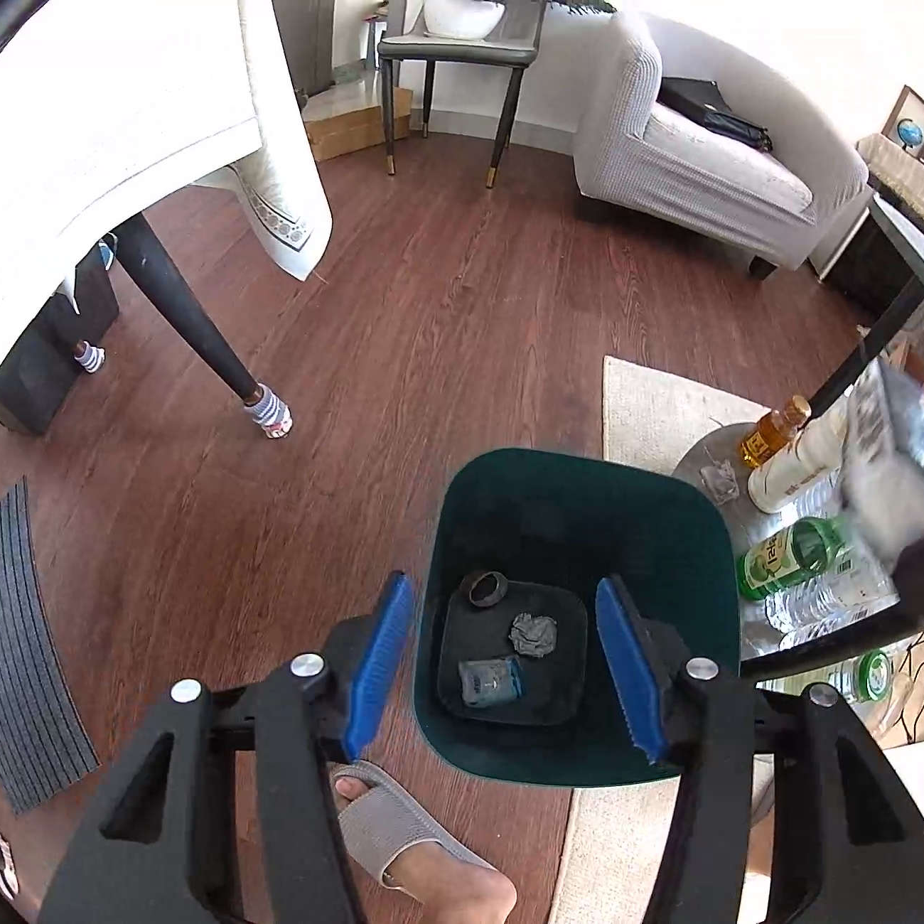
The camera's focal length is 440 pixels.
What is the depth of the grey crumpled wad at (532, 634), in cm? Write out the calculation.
True size ~ 5.6 cm
Edge pixels: (510, 631), (557, 639)
Size in pixels = sqrt((557 - 510)**2 + (639 - 631)**2) = 48 px
Distance from the camera = focal length * true size / size in pixels = 440 * 5.6 / 48 = 51.3 cm
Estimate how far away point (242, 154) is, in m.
0.20
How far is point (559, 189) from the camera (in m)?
1.10
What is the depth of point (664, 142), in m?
0.72
